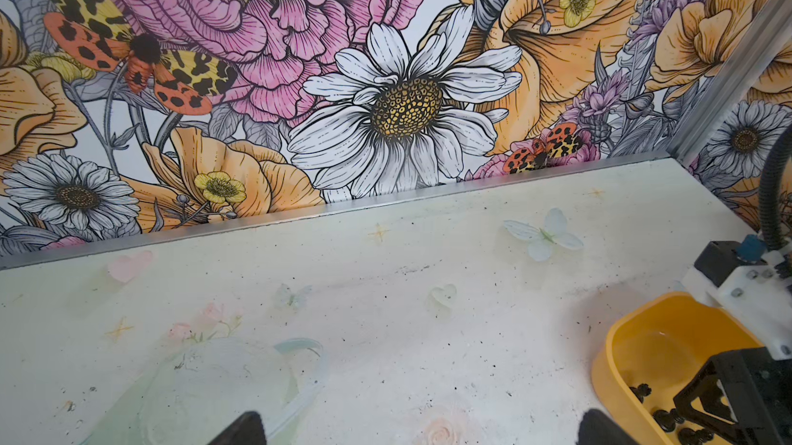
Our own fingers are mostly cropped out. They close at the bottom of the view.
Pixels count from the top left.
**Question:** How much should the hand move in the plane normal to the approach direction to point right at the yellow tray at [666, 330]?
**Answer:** 0.300 meters right, 0.174 meters down

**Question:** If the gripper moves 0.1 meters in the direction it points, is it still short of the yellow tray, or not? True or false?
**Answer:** true

